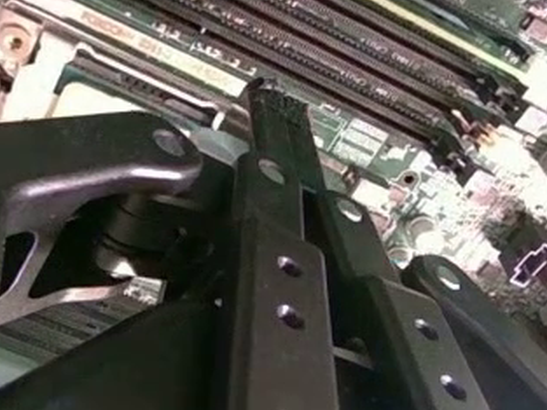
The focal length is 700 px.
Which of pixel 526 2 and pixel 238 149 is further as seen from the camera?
pixel 526 2

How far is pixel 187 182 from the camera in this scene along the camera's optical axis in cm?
11.3

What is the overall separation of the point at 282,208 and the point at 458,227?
112 millimetres

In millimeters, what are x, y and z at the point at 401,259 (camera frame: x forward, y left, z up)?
(212, -38, -16)

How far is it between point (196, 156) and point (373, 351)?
0.044 m

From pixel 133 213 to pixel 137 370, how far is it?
38 mm

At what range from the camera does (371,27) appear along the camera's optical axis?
174 millimetres

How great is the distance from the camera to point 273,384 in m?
0.074

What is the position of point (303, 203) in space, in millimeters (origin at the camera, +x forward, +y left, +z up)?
(130, -5, 0)

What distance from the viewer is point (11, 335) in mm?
224

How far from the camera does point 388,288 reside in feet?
0.338

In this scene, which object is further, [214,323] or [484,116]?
[484,116]

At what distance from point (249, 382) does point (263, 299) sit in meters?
0.015

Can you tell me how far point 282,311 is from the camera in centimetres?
8.8

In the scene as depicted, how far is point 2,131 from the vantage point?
0.095 meters

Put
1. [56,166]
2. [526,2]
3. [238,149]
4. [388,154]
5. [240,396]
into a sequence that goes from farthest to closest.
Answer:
[388,154], [526,2], [238,149], [56,166], [240,396]

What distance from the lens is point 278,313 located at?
8.8 cm

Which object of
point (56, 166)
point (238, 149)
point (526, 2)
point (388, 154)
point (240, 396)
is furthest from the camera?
point (388, 154)

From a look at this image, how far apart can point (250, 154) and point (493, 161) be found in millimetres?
82

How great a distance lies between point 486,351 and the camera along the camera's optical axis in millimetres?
111

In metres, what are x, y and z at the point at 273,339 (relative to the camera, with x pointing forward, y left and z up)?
(0.081, 0.000, -0.015)

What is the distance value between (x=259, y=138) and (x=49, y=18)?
2.70 inches

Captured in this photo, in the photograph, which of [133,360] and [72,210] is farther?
[72,210]
